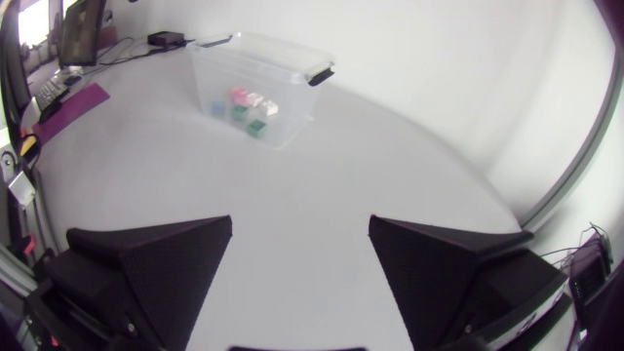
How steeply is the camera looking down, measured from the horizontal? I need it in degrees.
About 45°

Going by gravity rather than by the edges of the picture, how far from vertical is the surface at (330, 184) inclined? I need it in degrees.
About 90°

